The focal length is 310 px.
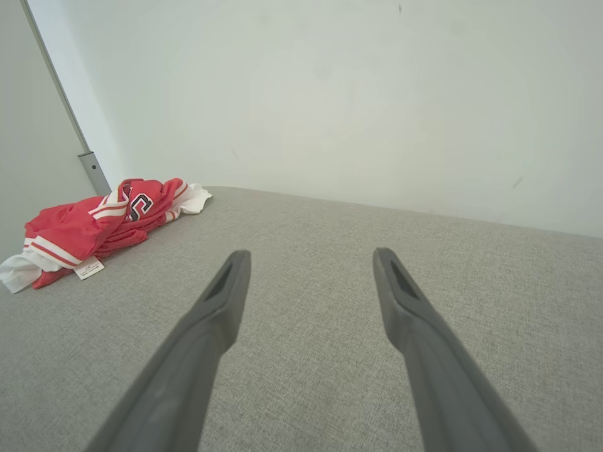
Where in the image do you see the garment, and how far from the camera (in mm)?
(93, 228), 353 mm

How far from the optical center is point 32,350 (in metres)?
0.265

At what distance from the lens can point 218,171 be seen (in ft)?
2.622

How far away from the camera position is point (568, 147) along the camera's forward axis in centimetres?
38.4

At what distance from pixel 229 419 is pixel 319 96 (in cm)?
52.8

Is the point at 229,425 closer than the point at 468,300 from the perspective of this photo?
Yes

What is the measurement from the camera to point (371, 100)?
513mm

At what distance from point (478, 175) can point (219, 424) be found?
47.8 cm

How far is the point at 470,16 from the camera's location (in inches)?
15.55

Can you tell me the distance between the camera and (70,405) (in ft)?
0.682

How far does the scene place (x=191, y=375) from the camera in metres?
0.065

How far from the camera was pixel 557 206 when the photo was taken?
1.362ft

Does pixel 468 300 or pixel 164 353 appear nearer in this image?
pixel 164 353

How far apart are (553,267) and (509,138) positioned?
0.257 meters

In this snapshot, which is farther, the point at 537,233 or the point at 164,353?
the point at 537,233

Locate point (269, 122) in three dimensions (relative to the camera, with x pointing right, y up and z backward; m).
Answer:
(-0.066, 0.214, -0.650)

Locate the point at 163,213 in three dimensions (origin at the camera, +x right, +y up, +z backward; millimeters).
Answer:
(-186, 17, -427)

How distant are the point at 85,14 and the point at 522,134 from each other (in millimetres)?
1056
